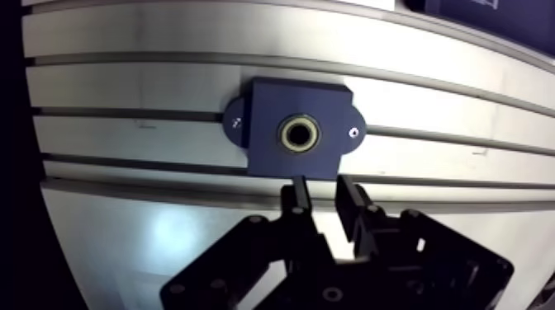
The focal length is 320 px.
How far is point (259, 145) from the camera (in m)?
0.245
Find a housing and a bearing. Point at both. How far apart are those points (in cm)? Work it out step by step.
Housing: pixel (268, 107), depth ≈ 23.2 cm
Bearing: pixel (285, 133), depth ≈ 23.8 cm
Difference in the image plane ≈ 2.2 cm
Depth difference = 23.8 - 23.2 = 0.6 cm
Total distance = √(difference in the image plane² + depth difference²) = √(2.2² + 0.6²) = 2.3 cm
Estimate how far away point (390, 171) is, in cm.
28.6
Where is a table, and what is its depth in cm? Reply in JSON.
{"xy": [124, 90], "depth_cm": 24.5}
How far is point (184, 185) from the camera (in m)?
0.290
